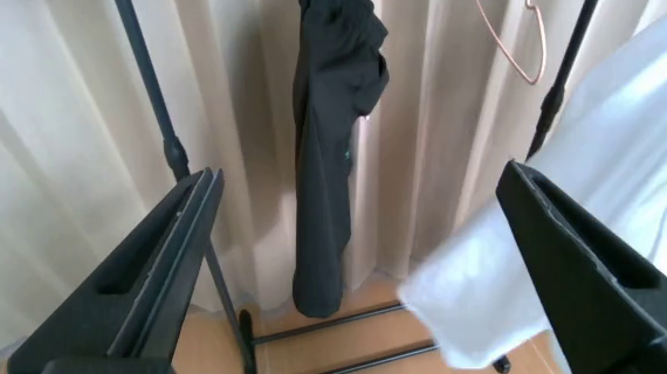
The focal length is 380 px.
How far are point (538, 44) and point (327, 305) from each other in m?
0.838

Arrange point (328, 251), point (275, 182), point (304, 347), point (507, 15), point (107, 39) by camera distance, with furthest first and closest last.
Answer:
point (304, 347), point (275, 182), point (507, 15), point (107, 39), point (328, 251)

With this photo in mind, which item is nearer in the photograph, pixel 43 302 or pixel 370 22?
pixel 370 22

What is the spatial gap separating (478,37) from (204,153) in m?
0.697

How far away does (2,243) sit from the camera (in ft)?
3.200

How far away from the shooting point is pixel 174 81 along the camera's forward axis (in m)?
0.791

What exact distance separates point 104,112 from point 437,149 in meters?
0.853

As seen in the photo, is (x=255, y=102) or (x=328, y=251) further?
(x=255, y=102)

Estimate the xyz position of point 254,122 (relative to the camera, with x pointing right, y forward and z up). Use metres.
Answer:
(-0.182, 0.882, 0.149)

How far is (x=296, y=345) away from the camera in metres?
1.252

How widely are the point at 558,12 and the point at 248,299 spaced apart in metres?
1.224

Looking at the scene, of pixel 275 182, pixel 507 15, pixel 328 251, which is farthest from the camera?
pixel 275 182

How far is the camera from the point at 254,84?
0.829 m

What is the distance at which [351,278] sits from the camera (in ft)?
4.302

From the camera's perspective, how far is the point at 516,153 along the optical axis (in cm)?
116.4

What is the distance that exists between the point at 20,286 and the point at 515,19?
1485 mm

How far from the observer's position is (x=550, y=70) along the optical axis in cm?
98.2

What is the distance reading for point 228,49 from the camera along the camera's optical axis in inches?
29.05

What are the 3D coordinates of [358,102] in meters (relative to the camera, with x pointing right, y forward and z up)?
(0.033, 0.517, 0.114)

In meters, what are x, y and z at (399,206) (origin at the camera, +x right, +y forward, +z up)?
(0.199, 1.167, -0.058)

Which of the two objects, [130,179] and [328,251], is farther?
[130,179]

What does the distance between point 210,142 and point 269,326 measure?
2.326 ft

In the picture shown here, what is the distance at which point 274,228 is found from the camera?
44.59 inches
